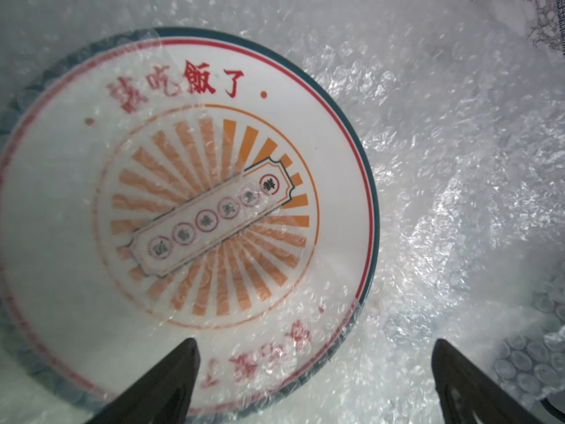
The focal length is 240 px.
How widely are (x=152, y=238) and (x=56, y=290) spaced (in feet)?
0.141

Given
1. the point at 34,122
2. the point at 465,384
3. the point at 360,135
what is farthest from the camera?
the point at 360,135

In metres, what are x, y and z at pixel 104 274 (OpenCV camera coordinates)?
(-0.087, 0.029, 0.128)

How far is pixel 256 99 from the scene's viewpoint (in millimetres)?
140

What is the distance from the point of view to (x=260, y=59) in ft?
0.455

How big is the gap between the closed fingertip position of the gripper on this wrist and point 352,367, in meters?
0.104

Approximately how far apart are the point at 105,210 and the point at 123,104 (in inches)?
1.91

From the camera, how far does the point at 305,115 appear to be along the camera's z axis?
5.77 inches

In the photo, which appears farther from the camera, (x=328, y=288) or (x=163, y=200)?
(x=328, y=288)

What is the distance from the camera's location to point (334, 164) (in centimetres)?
15.2

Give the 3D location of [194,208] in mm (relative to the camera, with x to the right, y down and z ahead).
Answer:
(-48, -2, 138)

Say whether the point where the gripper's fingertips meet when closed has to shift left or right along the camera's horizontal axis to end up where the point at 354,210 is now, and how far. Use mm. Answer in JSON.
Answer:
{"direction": "right", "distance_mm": 38}

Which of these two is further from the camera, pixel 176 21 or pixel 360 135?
pixel 360 135

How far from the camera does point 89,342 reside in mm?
127

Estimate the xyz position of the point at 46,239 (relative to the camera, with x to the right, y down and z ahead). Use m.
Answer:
(-0.105, 0.012, 0.120)

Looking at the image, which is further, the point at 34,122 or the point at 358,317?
the point at 358,317

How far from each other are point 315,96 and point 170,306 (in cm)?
14.3

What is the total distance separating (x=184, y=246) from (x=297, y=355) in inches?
3.97

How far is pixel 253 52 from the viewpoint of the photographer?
137 millimetres

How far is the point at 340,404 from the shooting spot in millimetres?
169

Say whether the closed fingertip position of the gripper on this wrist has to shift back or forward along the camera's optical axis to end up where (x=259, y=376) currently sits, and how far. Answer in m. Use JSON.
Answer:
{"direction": "forward", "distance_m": 0.062}

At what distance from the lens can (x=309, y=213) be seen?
0.504ft

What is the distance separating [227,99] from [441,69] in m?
0.163

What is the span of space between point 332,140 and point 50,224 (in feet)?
0.486

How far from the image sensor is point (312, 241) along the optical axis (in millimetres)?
157

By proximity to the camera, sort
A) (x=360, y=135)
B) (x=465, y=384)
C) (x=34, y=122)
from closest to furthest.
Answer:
(x=465, y=384), (x=34, y=122), (x=360, y=135)

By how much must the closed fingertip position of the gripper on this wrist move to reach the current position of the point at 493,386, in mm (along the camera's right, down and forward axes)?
(50, -4, -33)
